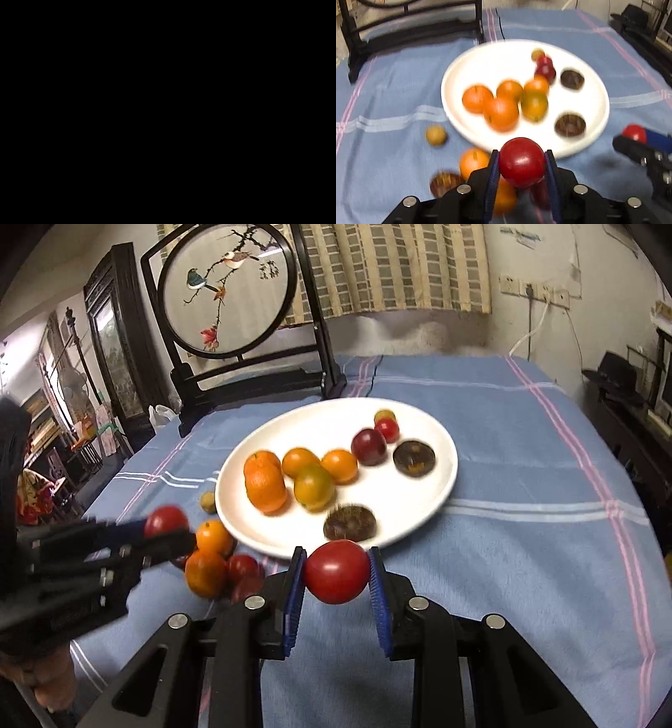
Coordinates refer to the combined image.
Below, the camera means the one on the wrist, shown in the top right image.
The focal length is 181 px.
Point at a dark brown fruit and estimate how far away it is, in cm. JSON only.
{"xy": [445, 183], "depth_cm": 16.5}
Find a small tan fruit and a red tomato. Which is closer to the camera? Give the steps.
Small tan fruit: pixel (435, 134), depth ≈ 20.5 cm
Red tomato: pixel (522, 162), depth ≈ 10.2 cm
Depths: 10.2 < 20.5
Closer to the camera: red tomato
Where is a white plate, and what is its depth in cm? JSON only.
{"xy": [472, 70], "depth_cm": 29.9}
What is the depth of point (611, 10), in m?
1.07
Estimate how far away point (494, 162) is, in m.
0.10
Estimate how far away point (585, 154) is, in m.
0.23
